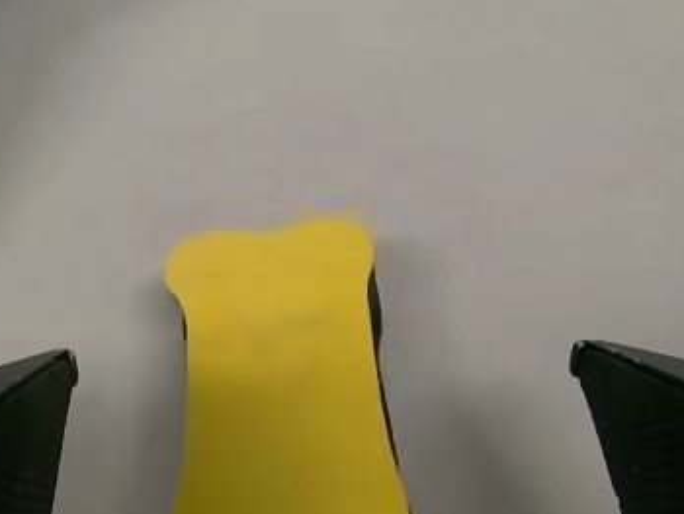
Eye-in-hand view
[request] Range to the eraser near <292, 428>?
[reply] 0.110 m
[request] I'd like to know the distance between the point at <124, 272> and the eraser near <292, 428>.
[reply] 0.056 m
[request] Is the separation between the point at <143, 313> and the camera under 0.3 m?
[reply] yes
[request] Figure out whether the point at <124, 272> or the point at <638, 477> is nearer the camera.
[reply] the point at <638, 477>
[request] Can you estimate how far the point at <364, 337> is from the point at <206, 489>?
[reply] 0.034 m
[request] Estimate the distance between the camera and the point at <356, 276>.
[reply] 0.128 m
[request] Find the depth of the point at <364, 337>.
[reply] 0.120 m
